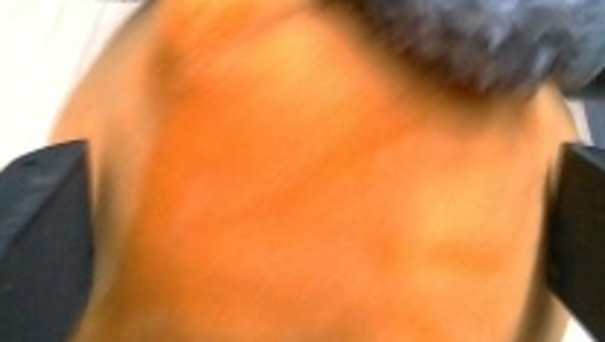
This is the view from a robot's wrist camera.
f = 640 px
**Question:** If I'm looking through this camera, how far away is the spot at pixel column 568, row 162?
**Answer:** approximately 9.0 centimeters

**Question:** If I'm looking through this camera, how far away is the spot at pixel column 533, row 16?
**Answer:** approximately 9.4 centimeters

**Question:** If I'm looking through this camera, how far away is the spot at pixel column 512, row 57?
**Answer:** approximately 8.9 centimeters

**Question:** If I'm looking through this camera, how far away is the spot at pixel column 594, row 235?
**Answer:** approximately 8.6 centimeters

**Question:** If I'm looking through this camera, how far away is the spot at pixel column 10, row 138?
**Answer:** approximately 22.5 centimeters

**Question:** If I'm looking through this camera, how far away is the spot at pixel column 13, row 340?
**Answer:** approximately 6.9 centimeters

